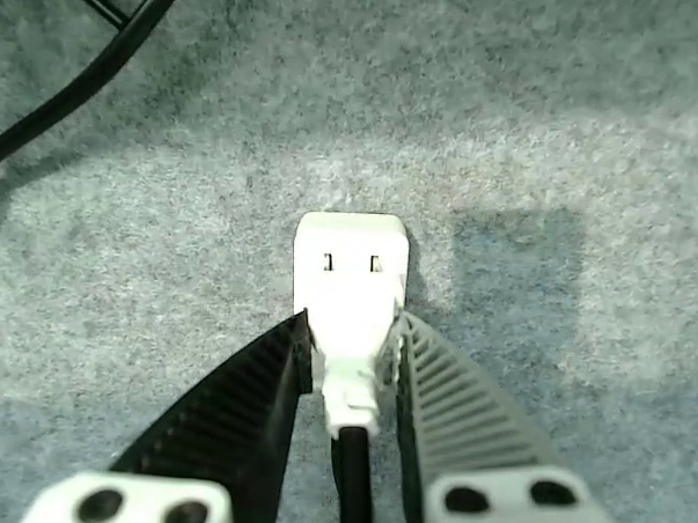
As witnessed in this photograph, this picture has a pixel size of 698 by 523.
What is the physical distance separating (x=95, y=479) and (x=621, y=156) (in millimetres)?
141

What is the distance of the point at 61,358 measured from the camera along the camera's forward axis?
169 millimetres

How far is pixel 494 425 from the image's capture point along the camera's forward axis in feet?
0.297

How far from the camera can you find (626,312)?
0.161 m

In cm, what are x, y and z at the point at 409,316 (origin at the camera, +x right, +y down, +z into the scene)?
(1.5, 1.4, 13.0)

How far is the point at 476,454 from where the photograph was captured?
0.277 ft

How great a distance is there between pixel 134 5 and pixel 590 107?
0.390ft

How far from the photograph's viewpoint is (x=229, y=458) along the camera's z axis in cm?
8.6

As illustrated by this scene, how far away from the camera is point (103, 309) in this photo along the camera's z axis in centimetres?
16.1

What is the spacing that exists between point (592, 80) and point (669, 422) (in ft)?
0.388

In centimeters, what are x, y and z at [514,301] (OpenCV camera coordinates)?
(5.0, 1.2, 15.9)

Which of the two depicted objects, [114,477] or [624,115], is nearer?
[114,477]

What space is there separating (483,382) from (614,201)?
0.076 m

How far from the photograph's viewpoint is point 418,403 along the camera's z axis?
9.9cm

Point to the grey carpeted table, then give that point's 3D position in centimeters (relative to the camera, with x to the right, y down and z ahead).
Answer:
[559,117], at (5.6, -3.8, 13.8)

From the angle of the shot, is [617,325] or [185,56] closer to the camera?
[185,56]

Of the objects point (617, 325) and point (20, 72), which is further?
point (617, 325)

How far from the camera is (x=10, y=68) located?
0.135 m
